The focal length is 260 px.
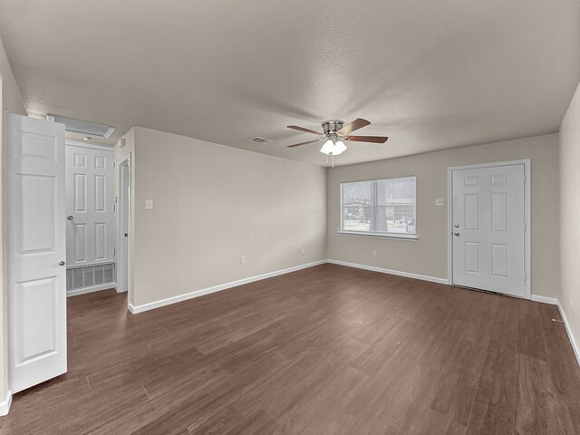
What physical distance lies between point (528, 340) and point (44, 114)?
5874 mm

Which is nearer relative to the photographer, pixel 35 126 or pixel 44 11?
pixel 44 11

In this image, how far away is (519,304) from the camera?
3645 millimetres

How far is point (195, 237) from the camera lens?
394 cm

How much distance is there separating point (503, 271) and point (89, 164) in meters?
6.84

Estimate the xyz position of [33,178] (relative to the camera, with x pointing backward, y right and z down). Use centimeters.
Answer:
(-196, -197, -30)

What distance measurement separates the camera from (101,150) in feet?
14.0

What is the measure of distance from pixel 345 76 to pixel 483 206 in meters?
3.56

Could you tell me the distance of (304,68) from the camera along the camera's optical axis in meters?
1.99

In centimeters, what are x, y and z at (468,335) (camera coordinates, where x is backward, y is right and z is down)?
(-274, 192, 127)

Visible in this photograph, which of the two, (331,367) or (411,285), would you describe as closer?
(331,367)

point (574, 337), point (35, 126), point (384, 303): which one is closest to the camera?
point (35, 126)

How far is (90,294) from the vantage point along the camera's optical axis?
13.4ft

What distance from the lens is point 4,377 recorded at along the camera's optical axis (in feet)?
5.56

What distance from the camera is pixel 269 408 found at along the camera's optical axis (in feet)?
5.74

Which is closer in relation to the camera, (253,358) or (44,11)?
(44,11)

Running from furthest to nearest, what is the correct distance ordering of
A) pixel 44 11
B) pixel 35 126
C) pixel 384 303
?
pixel 384 303 → pixel 35 126 → pixel 44 11

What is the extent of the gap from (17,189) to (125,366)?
64.6 inches

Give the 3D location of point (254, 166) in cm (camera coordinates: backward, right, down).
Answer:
(-479, -67, -96)

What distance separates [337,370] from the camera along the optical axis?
2164mm

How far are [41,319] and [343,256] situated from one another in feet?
17.3

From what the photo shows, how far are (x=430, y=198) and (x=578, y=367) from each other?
309 cm

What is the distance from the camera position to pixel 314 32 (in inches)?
62.4
